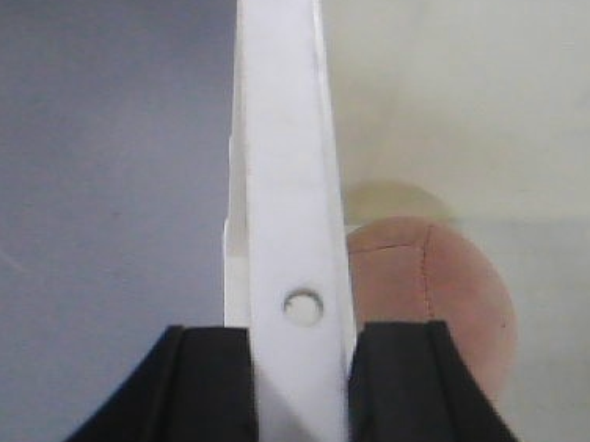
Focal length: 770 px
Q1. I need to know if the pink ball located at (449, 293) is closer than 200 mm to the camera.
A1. no

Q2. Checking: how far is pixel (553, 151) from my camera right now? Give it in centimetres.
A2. It's about 33.6 cm away.

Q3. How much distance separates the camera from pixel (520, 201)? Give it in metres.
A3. Maybe 0.375 m.

